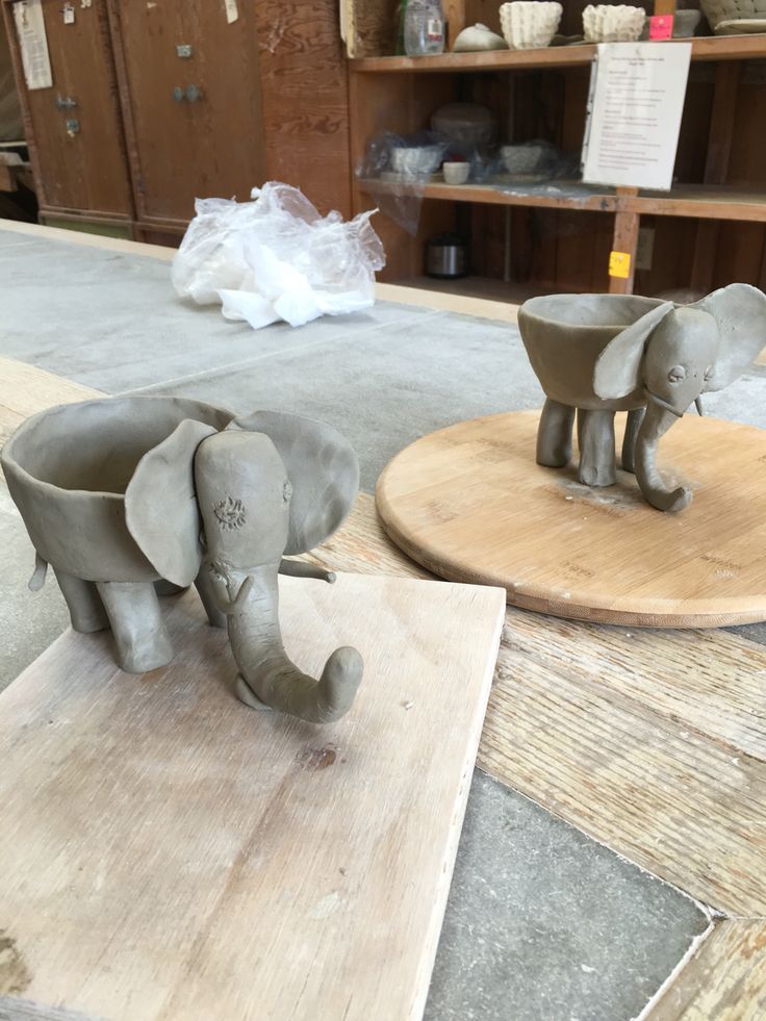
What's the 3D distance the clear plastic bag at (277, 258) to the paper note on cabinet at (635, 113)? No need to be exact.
Approx. 0.7 m.
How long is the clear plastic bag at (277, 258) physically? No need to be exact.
Approx. 0.4 m.
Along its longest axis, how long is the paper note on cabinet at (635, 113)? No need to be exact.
Approx. 0.3 m.
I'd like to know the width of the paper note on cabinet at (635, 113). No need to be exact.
Approx. 0.2 m.
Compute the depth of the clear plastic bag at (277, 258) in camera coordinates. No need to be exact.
Approx. 2.4 m.
